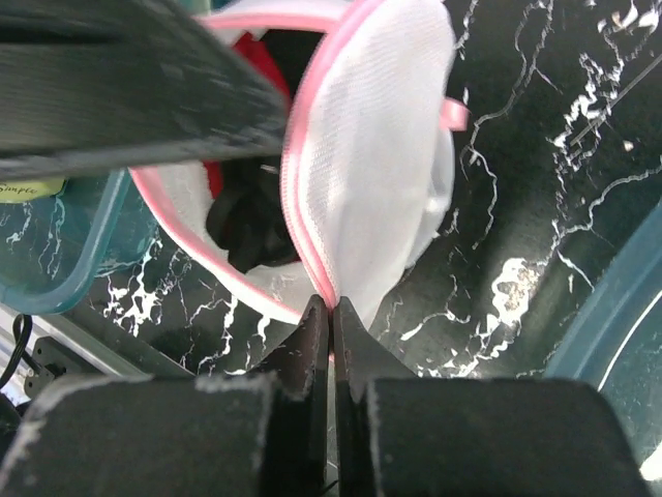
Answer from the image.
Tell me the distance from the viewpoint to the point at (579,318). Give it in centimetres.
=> Approximately 17.9 centimetres
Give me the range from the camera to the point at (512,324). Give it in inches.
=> Approximately 10.5 inches
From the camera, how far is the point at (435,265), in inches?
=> Approximately 11.1 inches
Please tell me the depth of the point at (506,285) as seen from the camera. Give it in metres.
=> Approximately 0.267 metres
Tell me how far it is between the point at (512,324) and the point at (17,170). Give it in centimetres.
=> Approximately 26.9 centimetres
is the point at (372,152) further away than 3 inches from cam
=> Yes
